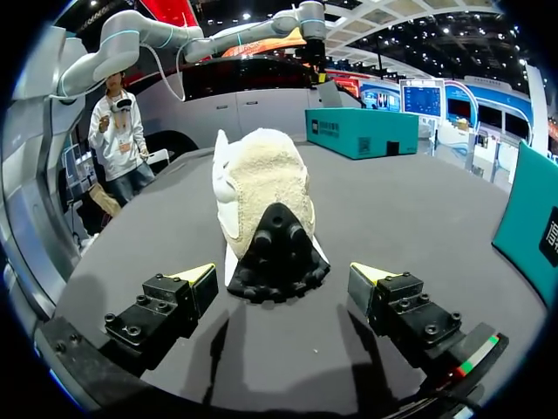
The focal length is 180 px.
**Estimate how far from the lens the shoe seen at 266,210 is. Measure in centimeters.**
10.5 cm

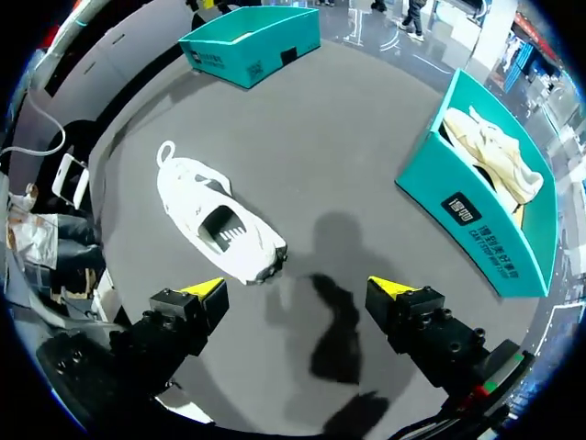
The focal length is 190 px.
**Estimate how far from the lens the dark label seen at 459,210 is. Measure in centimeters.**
20.7 cm

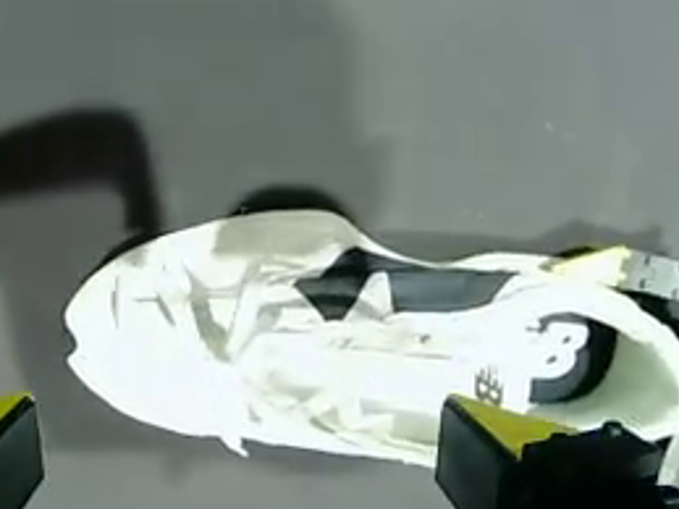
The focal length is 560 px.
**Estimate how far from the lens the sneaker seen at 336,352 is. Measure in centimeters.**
21.6 cm

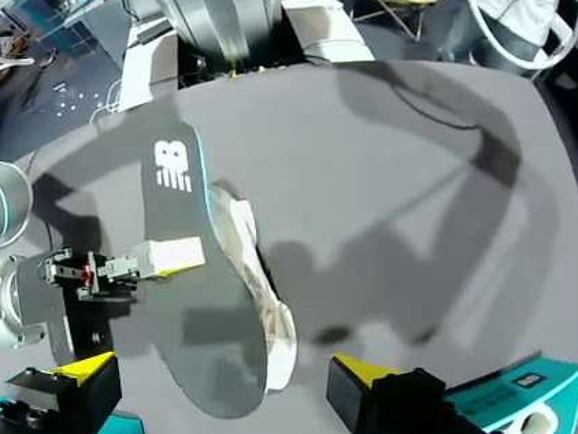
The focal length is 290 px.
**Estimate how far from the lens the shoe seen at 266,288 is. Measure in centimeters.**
34.1 cm

